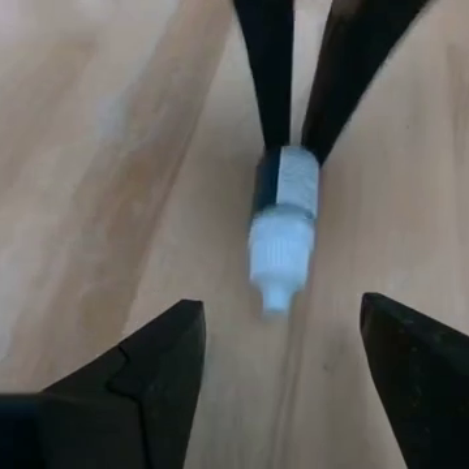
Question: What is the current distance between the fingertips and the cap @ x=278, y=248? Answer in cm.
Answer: Distance is 1.6cm.

